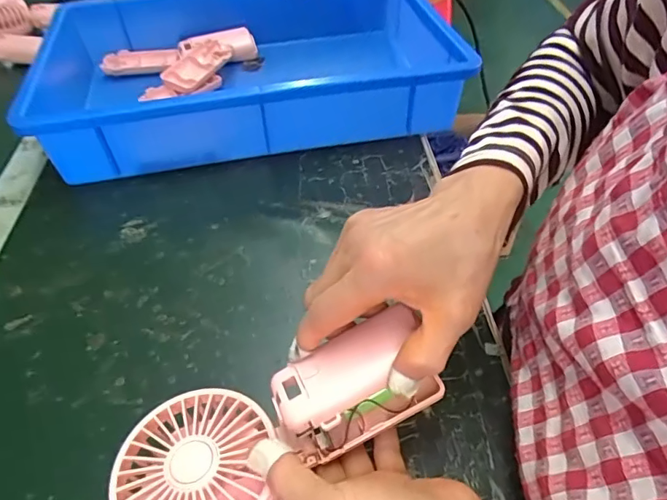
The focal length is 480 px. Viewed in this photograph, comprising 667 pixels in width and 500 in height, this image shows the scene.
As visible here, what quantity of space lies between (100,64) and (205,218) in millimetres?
335

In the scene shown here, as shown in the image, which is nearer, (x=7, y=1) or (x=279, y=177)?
(x=279, y=177)

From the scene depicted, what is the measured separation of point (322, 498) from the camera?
0.665 ft

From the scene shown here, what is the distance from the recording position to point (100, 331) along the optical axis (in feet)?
1.19

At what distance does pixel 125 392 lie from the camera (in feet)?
1.06

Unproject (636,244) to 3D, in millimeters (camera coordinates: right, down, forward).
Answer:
(118, -2, 185)

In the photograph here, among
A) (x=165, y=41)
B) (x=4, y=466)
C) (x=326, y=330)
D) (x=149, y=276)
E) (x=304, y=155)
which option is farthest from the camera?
(x=165, y=41)

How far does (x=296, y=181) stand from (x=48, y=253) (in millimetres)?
229

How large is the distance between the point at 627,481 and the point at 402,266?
0.415 feet

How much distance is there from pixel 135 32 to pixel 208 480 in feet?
1.92

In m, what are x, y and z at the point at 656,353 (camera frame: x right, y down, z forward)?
(0.120, 0.039, 0.174)

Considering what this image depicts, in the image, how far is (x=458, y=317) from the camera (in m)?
0.23

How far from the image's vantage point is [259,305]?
37.7cm

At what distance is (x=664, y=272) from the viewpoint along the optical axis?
0.18 meters

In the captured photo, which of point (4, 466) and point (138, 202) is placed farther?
point (138, 202)

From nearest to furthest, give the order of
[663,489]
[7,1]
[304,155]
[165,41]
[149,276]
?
[663,489] < [149,276] < [304,155] < [165,41] < [7,1]

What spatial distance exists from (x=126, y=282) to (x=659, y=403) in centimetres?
37.3

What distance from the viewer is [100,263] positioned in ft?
1.36

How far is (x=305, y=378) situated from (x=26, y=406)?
0.20 m

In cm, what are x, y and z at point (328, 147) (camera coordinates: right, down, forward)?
(-0.5, -10.6, 51.6)

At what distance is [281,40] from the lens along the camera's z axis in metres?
0.69

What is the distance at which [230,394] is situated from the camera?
0.27 m
